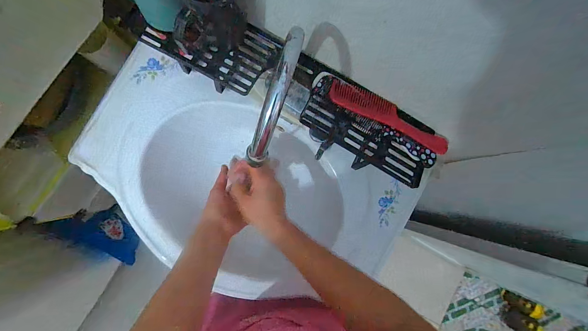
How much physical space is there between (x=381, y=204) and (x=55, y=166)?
2.379 feet

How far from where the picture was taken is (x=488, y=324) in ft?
4.662

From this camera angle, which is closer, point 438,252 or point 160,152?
point 160,152

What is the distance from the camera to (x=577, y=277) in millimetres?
480

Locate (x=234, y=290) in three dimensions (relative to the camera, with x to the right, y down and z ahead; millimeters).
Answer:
(-109, 229, 477)

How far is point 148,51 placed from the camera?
1.542 ft

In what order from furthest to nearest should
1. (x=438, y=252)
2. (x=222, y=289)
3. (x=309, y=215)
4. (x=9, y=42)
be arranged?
(x=438, y=252) → (x=309, y=215) → (x=222, y=289) → (x=9, y=42)

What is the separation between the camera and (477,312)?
141.7 cm

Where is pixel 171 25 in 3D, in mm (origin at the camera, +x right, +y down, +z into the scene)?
(-176, -203, 375)

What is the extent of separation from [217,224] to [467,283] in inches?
60.19

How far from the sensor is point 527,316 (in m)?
1.415

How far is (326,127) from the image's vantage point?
386 mm

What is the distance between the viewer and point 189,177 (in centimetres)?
49.8

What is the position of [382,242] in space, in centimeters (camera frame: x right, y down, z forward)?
(17.3, 14.9, 50.6)

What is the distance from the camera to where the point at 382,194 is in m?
0.509

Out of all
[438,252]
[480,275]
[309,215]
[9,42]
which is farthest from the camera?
[480,275]

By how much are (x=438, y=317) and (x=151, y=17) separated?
1675 mm

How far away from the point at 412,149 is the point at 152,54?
1.577 ft

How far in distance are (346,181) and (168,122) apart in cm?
35.2

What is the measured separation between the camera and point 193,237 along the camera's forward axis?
385 mm

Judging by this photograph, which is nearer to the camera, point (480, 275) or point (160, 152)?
point (160, 152)

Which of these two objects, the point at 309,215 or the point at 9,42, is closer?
the point at 9,42

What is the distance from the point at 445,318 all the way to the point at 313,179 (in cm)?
136.6
